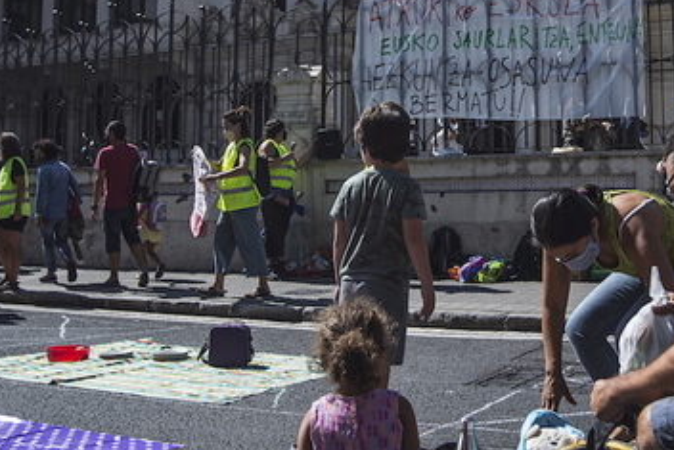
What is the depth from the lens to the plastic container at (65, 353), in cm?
708.0
